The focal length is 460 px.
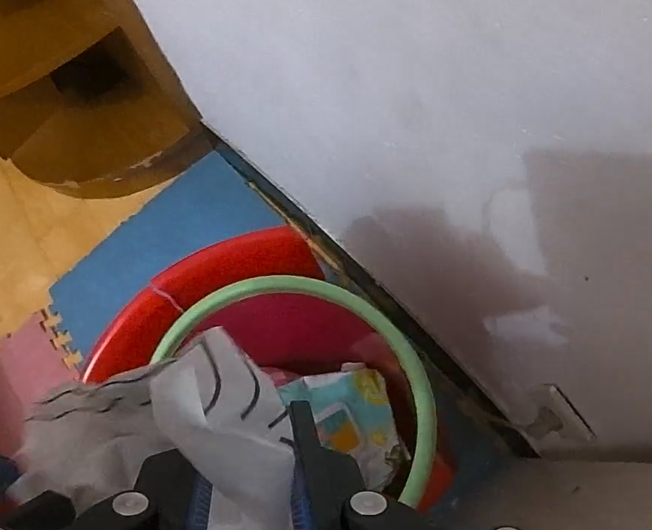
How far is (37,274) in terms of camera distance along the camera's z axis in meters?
0.963

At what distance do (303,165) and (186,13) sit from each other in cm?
25.4

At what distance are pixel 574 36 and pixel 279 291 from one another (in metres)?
0.278

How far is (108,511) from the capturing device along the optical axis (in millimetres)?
69

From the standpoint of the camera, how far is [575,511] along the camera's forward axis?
1.072ft

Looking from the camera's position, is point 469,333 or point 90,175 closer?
point 469,333

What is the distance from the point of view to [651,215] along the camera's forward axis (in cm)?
19.3

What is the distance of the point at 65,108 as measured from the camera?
1.002 metres

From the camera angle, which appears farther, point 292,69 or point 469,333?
point 469,333

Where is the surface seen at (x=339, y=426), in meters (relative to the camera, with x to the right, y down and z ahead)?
(0.017, 0.162, 0.452)

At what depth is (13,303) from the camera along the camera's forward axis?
0.946 m

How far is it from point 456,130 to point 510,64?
0.284 ft

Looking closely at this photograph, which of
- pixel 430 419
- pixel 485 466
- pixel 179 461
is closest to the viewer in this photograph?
pixel 179 461

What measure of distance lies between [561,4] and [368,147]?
0.275 m

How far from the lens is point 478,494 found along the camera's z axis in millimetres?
648

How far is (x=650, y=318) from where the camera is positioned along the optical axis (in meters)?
0.237

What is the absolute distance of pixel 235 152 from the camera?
0.859 m

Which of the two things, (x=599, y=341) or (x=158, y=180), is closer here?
(x=599, y=341)

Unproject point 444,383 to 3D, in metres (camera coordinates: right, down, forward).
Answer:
(0.203, 0.193, 0.747)

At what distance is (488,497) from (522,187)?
1.652ft

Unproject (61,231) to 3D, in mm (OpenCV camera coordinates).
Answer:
(-631, -90, 994)

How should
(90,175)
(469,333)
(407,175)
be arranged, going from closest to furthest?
(407,175) < (469,333) < (90,175)

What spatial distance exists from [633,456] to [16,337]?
3.830 feet
